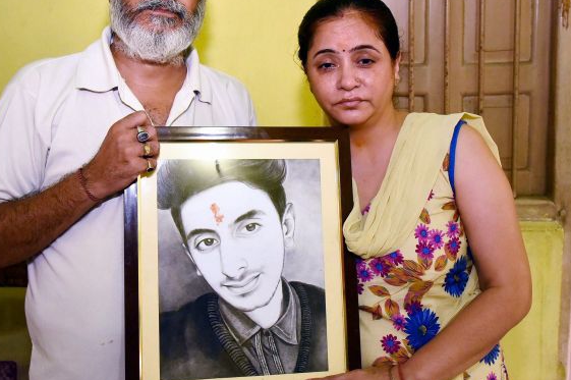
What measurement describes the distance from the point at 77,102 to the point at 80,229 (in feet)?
1.13

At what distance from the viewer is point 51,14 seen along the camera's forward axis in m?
1.99

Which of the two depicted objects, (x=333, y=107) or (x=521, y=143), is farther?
(x=521, y=143)

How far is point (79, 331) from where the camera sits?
1.32 metres

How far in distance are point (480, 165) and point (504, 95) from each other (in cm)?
135

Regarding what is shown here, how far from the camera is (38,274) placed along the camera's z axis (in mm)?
1346

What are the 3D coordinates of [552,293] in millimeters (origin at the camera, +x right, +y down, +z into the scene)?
(1219, 472, 2438)

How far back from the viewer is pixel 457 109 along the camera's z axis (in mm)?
2407

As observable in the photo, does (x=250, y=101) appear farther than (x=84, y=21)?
No

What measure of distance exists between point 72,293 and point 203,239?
0.42 meters

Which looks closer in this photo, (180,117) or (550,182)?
(180,117)

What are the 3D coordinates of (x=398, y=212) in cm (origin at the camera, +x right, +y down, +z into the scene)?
(27, 5, 125)

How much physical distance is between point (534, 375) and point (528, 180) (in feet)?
2.96

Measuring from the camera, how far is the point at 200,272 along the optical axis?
1.19 m

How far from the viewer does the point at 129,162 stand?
112 cm

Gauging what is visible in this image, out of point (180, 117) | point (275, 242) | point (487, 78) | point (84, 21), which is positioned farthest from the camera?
point (487, 78)

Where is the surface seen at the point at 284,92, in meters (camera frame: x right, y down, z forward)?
(-0.01, -0.42, 2.14)

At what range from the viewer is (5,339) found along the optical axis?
201 centimetres

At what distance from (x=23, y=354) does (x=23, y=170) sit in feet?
3.50

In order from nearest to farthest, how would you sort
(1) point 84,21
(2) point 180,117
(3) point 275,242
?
(3) point 275,242 → (2) point 180,117 → (1) point 84,21

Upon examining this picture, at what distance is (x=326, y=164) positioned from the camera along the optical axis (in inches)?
48.9

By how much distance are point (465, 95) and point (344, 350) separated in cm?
157

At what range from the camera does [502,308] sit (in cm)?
122
